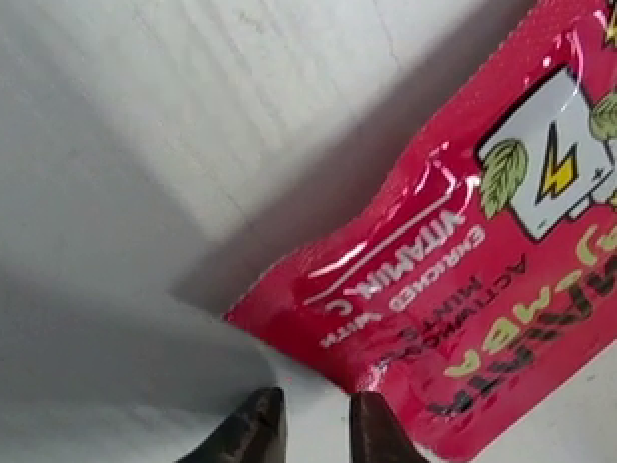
The image puts the spot at column 145, row 325 at a depth of 12.6 centimeters.
By my estimate, the spot at column 559, row 259 is 15.3 centimeters from the camera.
The estimated depth of the spot at column 319, row 411 from the camera is 15.8 centimeters.
The distance separating the spot at column 327, row 387 and the spot at column 587, row 75 is roughly 7.5 centimeters.
The camera's distance to the spot at column 327, row 387 is greater than its distance to the spot at column 107, row 45 by 5.7 centimeters.
A string stretched from the spot at column 145, row 325 to the spot at column 107, row 45 would measure 4.6 centimeters.
